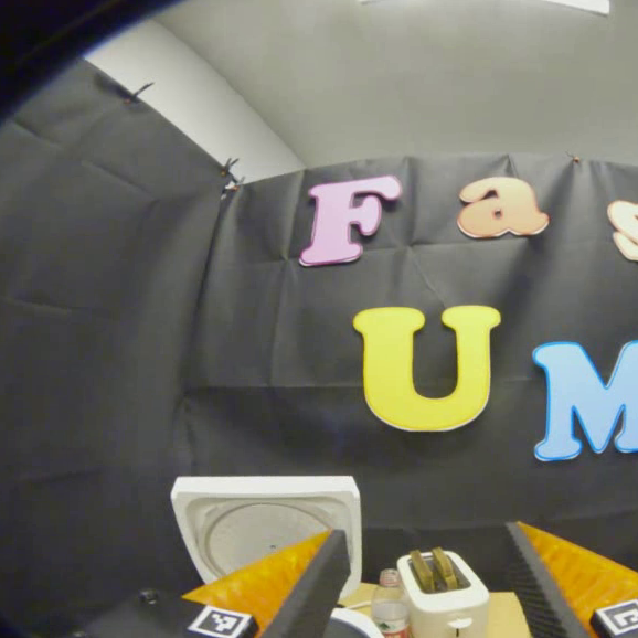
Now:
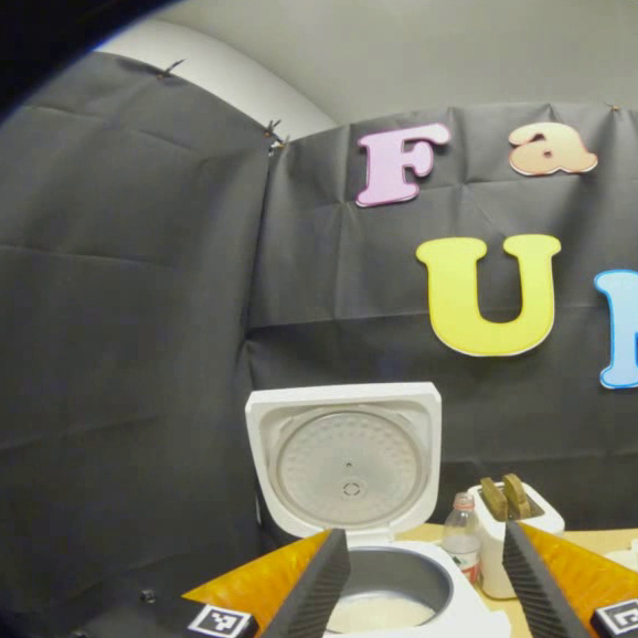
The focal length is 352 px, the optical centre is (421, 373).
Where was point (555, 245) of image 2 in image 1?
[495, 317]
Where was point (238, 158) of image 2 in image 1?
[189, 201]
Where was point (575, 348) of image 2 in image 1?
[511, 421]
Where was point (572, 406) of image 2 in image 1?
[506, 478]
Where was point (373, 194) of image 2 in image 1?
[316, 253]
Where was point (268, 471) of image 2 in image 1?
[197, 547]
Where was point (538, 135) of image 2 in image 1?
[490, 191]
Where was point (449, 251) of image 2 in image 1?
[387, 321]
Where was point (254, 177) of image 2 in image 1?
[203, 223]
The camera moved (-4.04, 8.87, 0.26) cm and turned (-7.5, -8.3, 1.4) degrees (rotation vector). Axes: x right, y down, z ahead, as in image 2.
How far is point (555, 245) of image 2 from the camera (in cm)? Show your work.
In image 1: (495, 317)
Lens distortion: too large to triangulate
Depth ≈ 79.3 cm
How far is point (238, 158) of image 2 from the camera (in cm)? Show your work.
In image 1: (189, 201)
Lens distortion: too large to triangulate
Depth ≈ 87.6 cm
